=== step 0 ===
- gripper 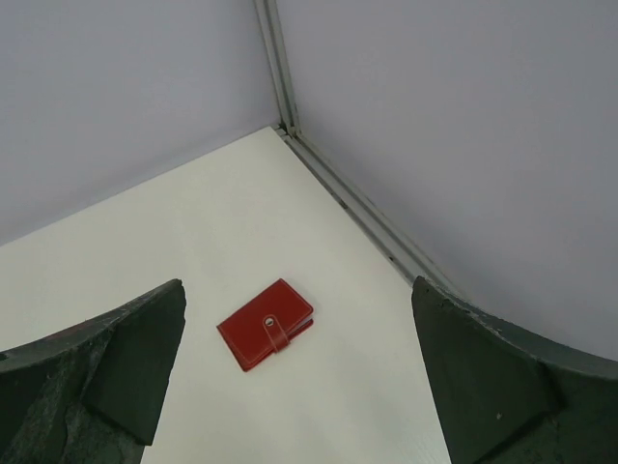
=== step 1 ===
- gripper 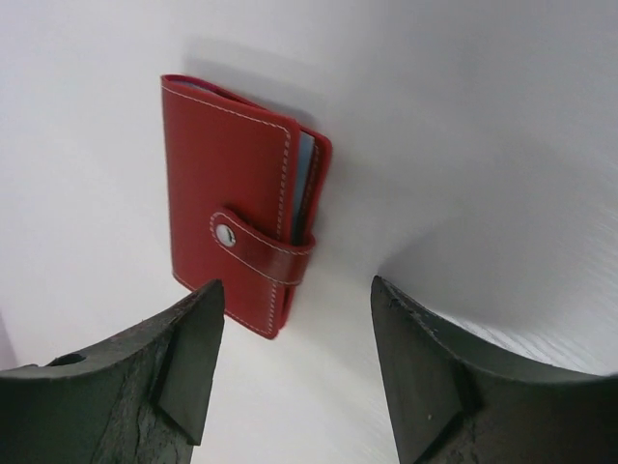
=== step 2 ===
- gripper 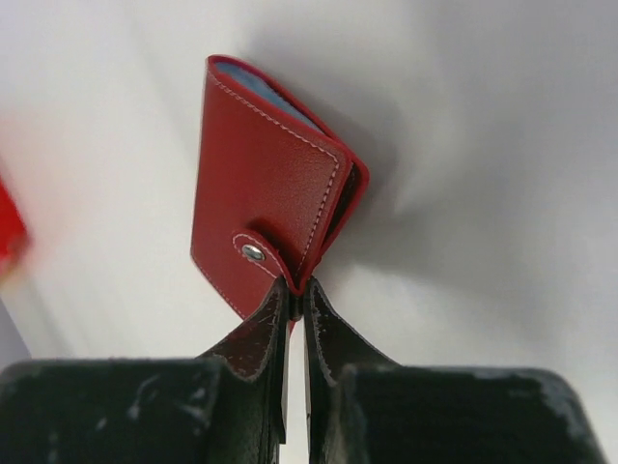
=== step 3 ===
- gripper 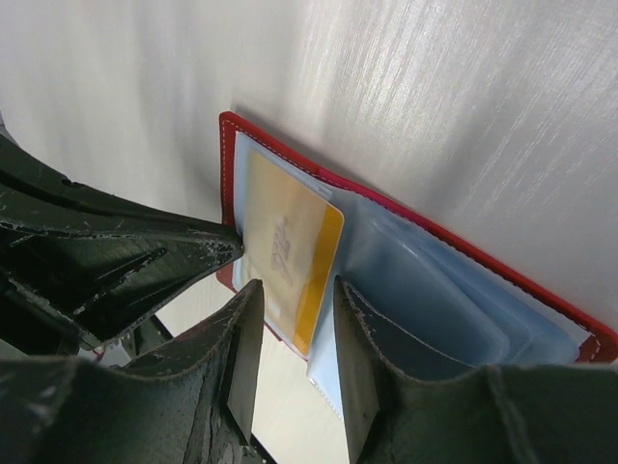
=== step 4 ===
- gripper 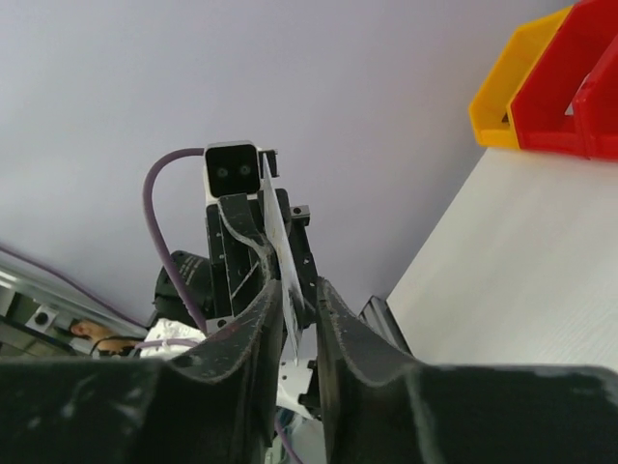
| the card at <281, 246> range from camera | 18.9 centimetres |
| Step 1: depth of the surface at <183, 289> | 23.6 centimetres |
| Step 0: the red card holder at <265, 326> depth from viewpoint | 45.8 centimetres |
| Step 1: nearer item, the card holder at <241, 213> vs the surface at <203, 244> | The card holder at <241, 213> |
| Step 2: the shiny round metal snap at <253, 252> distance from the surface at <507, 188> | 9.0 centimetres |
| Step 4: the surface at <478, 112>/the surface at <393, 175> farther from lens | The surface at <393, 175> |
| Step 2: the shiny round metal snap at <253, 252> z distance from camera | 14.7 centimetres |
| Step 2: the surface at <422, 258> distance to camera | 13.5 centimetres |
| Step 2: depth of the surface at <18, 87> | 30.7 centimetres |
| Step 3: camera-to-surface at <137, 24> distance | 19.7 centimetres |
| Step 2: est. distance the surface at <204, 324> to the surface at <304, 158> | 16.8 centimetres |
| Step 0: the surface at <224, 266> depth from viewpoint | 55.7 centimetres |
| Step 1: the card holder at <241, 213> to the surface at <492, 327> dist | 9.9 centimetres |
